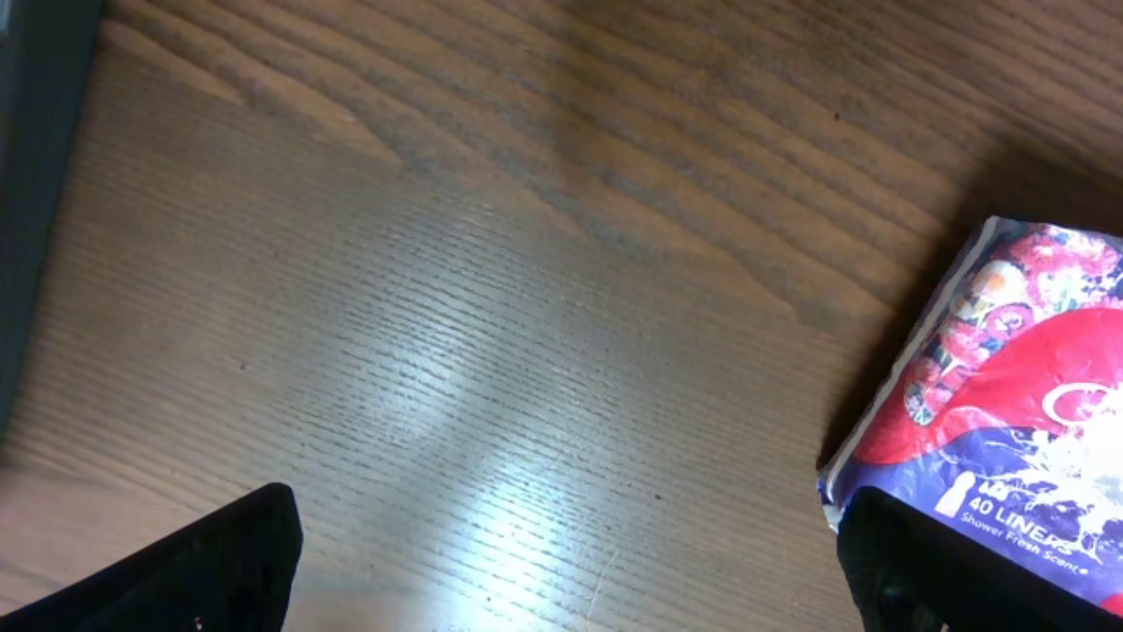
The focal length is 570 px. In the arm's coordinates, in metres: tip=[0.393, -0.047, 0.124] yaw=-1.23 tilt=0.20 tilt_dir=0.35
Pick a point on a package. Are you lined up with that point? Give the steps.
Package: pixel (985, 439)
Where the gripper would land: (562, 319)
Offset right in the image ≈ 0.130 m
Offset up in the image ≈ -0.023 m
Image right, in the arm's axes = (cos(yaw), sin(yaw)) = (cos(-1.23), sin(-1.23)) = (0.334, -0.942)
Image up, in the arm's axes = (-sin(yaw), cos(yaw)) = (0.942, 0.334)
Move = offset right × image right + offset up × image up = 0.130 × (0.334, -0.942) + (-0.023) × (0.942, 0.334) = (0.022, -0.130) m
Target = tip + move = (0.393, -0.047) + (0.022, -0.130) = (0.415, -0.177) m
Distance to move = √(0.022² + (-0.130)²) = 0.132 m
Lined up (within 0.02 m)? 0.132 ≥ 0.02, so no
